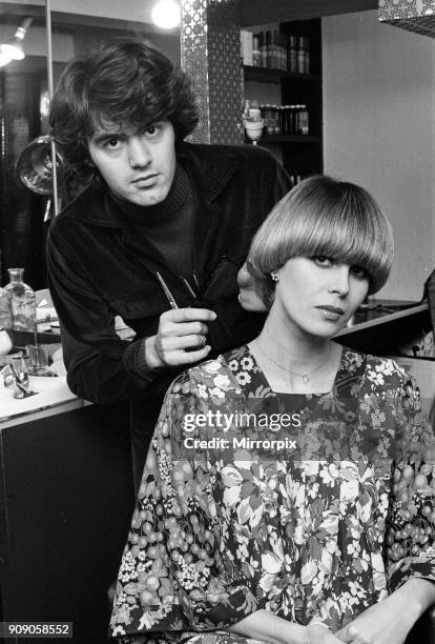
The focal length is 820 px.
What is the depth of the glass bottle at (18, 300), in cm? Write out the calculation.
Opposite edges: (15, 268), (27, 331)
True size: about 24.6 cm
Size in the image = sqrt((27 - 15)^2 + (331 - 268)^2) = 64 px
Distance = focal length * true size / size in the image = 820 * 24.6 / 64 = 315.2 cm
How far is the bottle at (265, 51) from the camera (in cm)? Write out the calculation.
Opposite edges: (264, 31), (265, 67)
True size: about 27.7 cm
Size in the image = sqrt((265 - 264)^2 + (67 - 31)^2) = 36 px
Distance = focal length * true size / size in the image = 820 * 27.7 / 36 = 630.9 cm
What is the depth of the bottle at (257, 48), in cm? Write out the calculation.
Opposite edges: (257, 34), (256, 66)
True size: about 24.1 cm
Size in the image = sqrt((257 - 256)^2 + (66 - 34)^2) = 32 px
Distance = focal length * true size / size in the image = 820 * 24.1 / 32 = 617.6 cm
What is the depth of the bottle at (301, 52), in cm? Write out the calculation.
Opposite edges: (301, 36), (301, 73)
True size: about 29.3 cm
Size in the image = 73 - 36 = 37 px
Distance = focal length * true size / size in the image = 820 * 29.3 / 37 = 649.4 cm
